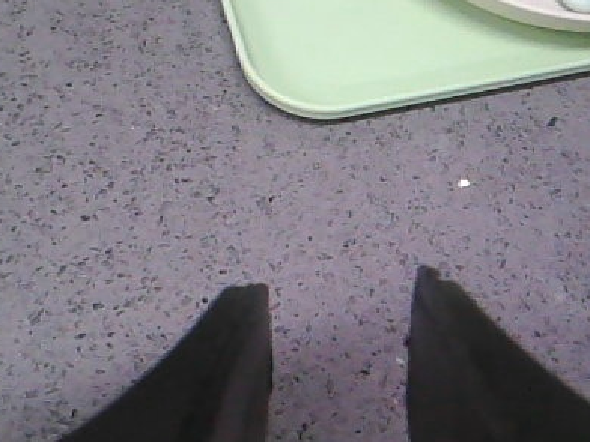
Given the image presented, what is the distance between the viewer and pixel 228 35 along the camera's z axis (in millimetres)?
317

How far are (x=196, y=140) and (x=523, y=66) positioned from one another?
14.7 centimetres

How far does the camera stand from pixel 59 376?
248mm

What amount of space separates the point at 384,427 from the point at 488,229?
3.40 inches

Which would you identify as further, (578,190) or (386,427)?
(578,190)

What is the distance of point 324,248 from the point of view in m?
0.275

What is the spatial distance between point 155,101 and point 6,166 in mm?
60

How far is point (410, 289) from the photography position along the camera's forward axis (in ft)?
0.887

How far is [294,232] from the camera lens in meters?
0.277

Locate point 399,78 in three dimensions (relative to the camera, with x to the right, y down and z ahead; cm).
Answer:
(4.5, -6.1, 31.0)

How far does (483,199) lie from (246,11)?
0.132 metres

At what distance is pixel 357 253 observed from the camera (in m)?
0.275

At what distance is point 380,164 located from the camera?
293 millimetres

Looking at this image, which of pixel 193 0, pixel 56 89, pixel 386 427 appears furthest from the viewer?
pixel 193 0

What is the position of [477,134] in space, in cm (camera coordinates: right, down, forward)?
(7.7, -3.6, 30.4)

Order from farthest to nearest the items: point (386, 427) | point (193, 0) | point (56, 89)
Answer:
point (193, 0), point (56, 89), point (386, 427)

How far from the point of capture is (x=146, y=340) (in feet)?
0.836

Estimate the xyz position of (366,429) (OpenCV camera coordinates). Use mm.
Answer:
(24, 68, 248)

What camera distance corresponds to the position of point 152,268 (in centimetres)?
26.6

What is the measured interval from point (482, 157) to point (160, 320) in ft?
0.467

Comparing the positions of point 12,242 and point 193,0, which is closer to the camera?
point 12,242

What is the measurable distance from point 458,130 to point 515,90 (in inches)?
1.43

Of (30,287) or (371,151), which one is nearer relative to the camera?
(30,287)
